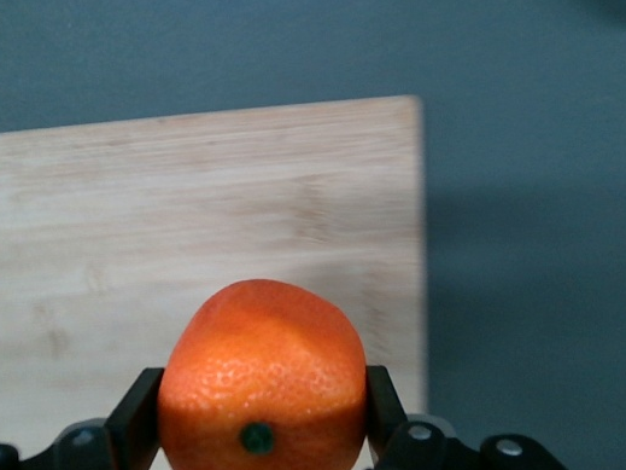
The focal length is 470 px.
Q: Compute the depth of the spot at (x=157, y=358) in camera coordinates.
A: ~27.1 centimetres
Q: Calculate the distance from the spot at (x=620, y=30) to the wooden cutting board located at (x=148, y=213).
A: ~25.9 centimetres
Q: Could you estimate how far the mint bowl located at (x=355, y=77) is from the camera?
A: The camera can't see the mint bowl from here.
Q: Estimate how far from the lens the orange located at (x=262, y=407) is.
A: ~12.4 centimetres
